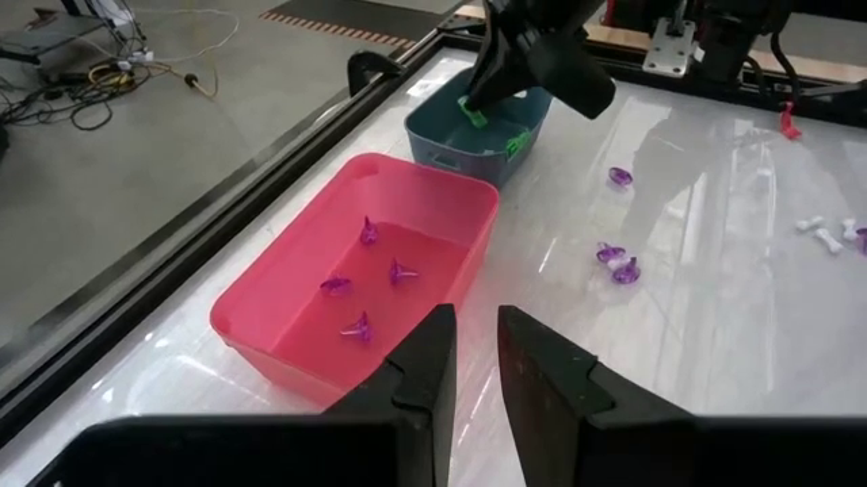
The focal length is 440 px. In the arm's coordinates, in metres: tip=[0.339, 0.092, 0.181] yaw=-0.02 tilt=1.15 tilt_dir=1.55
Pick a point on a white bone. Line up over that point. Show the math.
White bone: pixel (809, 225)
Where the gripper would land: below the picture
Error right in the picture ≈ 0.318 m
Error up in the picture ≈ 0.223 m
Picture right, in the arm's axes = (cos(yaw), sin(yaw)) = (cos(-0.02), sin(-0.02)) = (1.000, -0.020)
Picture up, in the arm's axes = (-sin(yaw), cos(yaw)) = (0.020, 1.000)
Move = error right · picture right + error up · picture up = 0.318 · (1.000, -0.020) + 0.223 · (0.020, 1.000) = (0.322, 0.217) m
New position = tip + move = (0.339, 0.092) + (0.322, 0.217) = (0.661, 0.309) m
Distance to move = √(0.322² + 0.217²) = 0.388 m
Lined up before moving (within 0.02 m)? 0.388 ≥ 0.02, so no
